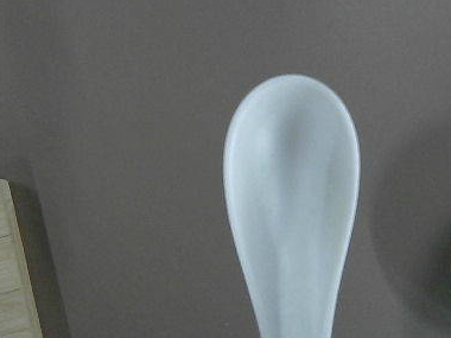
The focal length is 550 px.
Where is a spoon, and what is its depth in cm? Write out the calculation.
Location: (291, 147)
Opposite edges: (234, 240), (349, 240)
Apparent size = 349 - 234 = 115 px
True size ≈ 4.2 cm
Distance = focal length * true size / apparent size = 550 * 4.2 / 115 = 20.1 cm
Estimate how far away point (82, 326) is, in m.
0.32
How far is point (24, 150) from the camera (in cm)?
33.5
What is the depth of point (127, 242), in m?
0.33
